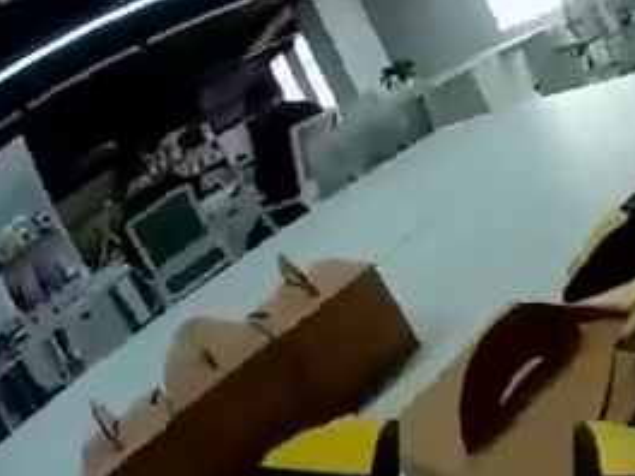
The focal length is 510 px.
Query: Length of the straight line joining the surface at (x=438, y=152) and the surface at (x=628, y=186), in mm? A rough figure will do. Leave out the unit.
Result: 707
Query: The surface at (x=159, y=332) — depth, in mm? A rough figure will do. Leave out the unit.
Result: 1010
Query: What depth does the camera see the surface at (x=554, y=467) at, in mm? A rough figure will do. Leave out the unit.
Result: 133
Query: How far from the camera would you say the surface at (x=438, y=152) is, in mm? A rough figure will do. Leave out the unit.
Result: 1138
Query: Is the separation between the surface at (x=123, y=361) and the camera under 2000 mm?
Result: Yes
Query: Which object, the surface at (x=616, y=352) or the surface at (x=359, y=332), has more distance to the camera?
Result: surface at (x=359, y=332)
